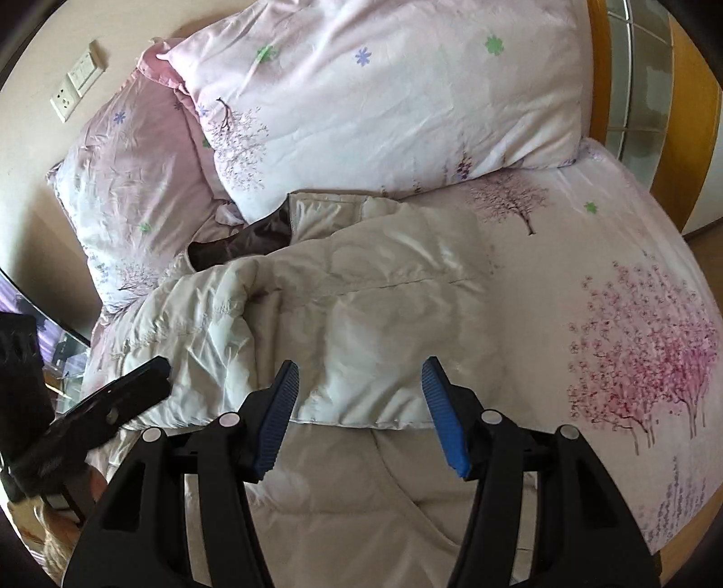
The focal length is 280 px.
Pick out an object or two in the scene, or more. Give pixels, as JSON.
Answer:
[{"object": "pink floral sheet", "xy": [633, 339]}]

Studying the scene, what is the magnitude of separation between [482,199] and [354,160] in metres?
0.173

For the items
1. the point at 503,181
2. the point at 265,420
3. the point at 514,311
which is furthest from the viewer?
the point at 503,181

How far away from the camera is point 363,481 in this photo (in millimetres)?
145

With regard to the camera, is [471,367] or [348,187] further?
[348,187]

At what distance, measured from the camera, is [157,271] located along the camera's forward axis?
0.403 m

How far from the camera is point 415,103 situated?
0.271 metres

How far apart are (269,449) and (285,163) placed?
1.182 feet

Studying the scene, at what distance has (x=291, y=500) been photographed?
14.2 centimetres

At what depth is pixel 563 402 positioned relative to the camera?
171 mm

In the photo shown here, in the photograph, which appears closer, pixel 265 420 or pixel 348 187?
pixel 265 420

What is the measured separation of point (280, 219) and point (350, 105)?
17.7cm

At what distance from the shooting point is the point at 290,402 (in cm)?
10.0

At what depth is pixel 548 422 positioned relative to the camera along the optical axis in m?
0.166

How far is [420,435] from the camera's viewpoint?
0.164 metres

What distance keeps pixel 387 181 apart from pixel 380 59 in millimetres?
163

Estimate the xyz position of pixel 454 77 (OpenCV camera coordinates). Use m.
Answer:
(0.109, -0.255, 0.239)

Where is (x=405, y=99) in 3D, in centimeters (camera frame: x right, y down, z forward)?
(5.2, -23.1, 26.8)
